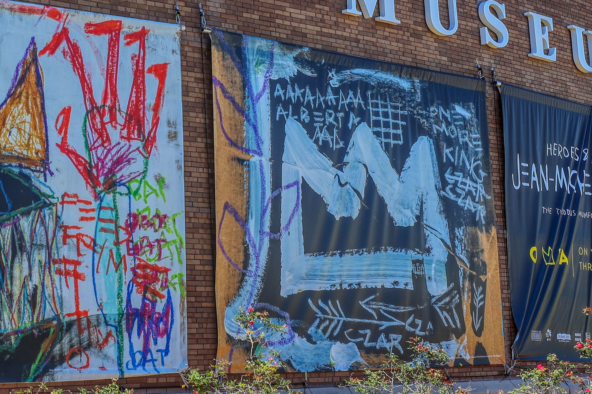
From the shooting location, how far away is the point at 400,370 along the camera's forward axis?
15028mm

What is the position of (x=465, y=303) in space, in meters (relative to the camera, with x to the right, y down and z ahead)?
(2.51, 1.59, 17.46)

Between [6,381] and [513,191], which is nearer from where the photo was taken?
[6,381]

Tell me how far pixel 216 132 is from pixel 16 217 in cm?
315

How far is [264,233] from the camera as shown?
1492 centimetres

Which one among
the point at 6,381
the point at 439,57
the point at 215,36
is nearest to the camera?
the point at 6,381

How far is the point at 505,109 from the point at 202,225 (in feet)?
21.9

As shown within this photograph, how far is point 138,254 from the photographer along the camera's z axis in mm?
13673

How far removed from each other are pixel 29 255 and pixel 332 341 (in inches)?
185

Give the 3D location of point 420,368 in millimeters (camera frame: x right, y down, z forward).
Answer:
(1594, 2234, 15155)

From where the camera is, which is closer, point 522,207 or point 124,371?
point 124,371

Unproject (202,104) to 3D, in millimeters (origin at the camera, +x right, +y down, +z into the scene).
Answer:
(-1239, -1237, 14704)

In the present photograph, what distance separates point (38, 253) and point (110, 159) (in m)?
1.57

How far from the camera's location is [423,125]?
17.4 meters

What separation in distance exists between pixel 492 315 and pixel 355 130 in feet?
12.5

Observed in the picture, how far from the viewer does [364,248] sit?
16.1 meters

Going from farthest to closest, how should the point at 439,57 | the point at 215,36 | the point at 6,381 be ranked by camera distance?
1. the point at 439,57
2. the point at 215,36
3. the point at 6,381

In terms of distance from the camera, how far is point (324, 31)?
16.4 meters

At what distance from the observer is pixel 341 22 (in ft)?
54.6

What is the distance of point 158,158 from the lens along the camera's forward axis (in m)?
14.1

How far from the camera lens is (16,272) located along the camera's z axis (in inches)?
496

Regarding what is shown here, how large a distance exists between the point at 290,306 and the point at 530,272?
5.35m
